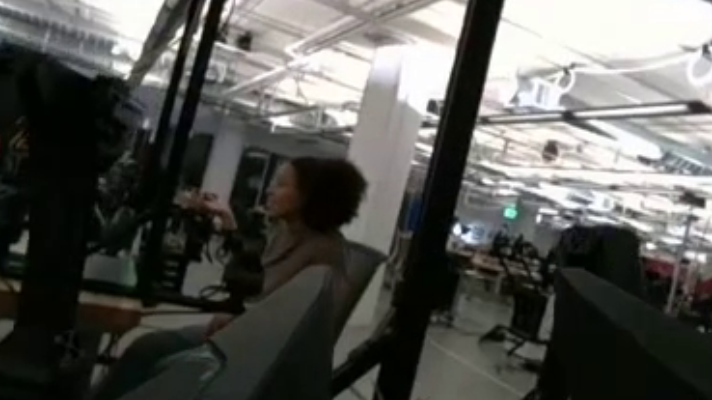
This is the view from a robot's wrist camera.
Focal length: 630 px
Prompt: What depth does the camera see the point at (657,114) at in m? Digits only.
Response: 5.10

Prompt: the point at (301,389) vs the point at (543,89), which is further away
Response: point at (543,89)

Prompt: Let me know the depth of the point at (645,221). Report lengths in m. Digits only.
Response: 5.17

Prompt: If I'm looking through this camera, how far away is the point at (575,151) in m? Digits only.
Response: 5.45

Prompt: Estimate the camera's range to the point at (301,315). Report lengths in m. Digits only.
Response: 0.08

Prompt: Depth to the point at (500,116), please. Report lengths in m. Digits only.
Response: 5.62

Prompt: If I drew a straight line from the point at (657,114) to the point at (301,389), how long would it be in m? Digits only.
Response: 5.69

